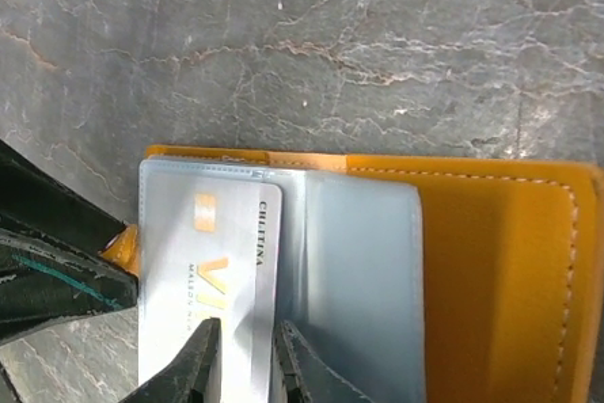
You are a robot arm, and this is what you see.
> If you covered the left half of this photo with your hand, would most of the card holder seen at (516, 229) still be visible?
yes
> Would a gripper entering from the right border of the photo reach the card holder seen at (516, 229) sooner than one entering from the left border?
yes
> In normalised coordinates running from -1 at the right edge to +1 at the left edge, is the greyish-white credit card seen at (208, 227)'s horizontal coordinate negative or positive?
positive
